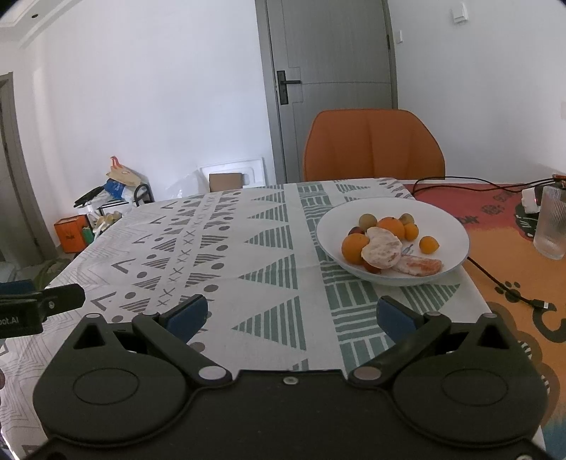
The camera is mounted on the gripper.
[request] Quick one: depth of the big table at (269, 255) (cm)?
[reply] 36.9 centimetres
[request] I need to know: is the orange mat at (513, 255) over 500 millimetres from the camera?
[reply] no
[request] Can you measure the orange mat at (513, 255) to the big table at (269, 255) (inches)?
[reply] 15.0 inches
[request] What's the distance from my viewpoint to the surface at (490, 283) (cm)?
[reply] 26.4 centimetres
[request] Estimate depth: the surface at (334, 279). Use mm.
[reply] 310 millimetres
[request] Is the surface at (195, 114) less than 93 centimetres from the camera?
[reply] no
